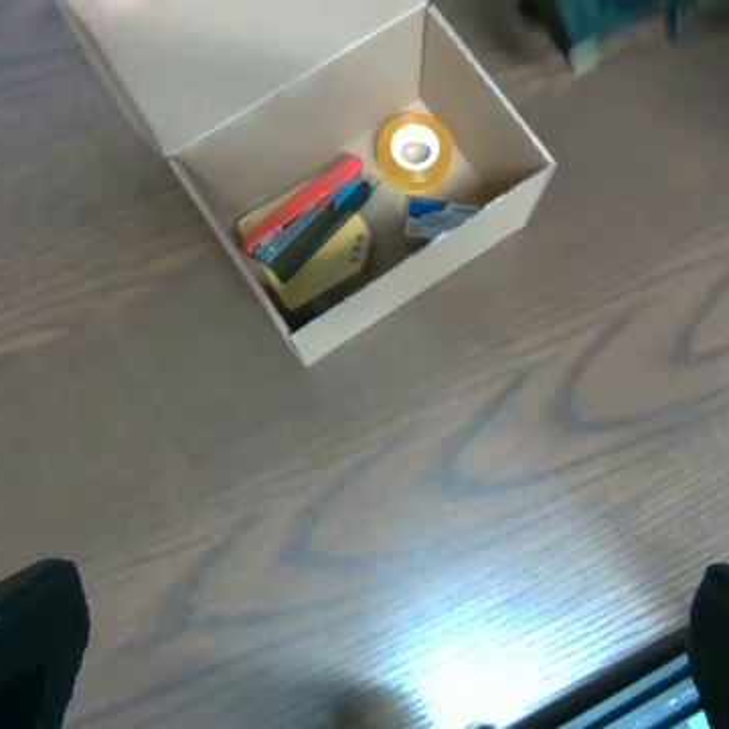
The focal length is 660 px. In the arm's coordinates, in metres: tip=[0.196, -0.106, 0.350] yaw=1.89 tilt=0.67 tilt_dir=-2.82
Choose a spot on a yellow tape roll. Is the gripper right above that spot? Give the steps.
Yellow tape roll: at (414, 142)
Where the gripper would land: (379, 524)
Error right in the picture ≈ 0.024 m
Error up in the picture ≈ 0.276 m
Picture right, in the arm's axes = (cos(yaw), sin(yaw)) = (cos(1.89), sin(1.89)) = (-0.314, 0.949)
Picture up, in the arm's axes = (-sin(yaw), cos(yaw)) = (-0.949, -0.314)
Move = error right × picture right + error up × picture up = 0.024 × (-0.314, 0.949) + 0.276 × (-0.949, -0.314) = (-0.269, -0.064) m
Goal = tip + move = (0.196, -0.106) + (-0.269, -0.064) = (-0.073, -0.170) m
Distance to move = √((-0.269)² + (-0.064)²) = 0.277 m
Lined up (within 0.02 m)? 0.277 ≥ 0.02, so no
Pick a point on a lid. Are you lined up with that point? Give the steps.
Lid: at (199, 53)
Where the gripper would land: (379, 524)
Error right in the picture ≈ -0.115 m
Error up in the picture ≈ 0.290 m
Picture right, in the arm's axes = (cos(yaw), sin(yaw)) = (cos(1.89), sin(1.89)) = (-0.314, 0.949)
Picture up, in the arm's axes = (-sin(yaw), cos(yaw)) = (-0.949, -0.314)
Move = error right × picture right + error up × picture up = -0.115 × (-0.314, 0.949) + 0.290 × (-0.949, -0.314) = (-0.239, -0.200) m
Goal = tip + move = (0.196, -0.106) + (-0.239, -0.200) = (-0.043, -0.306) m
Distance to move = √((-0.239)² + (-0.200)²) = 0.312 m
Lined up (within 0.02 m)? 0.312 ≥ 0.02, so no
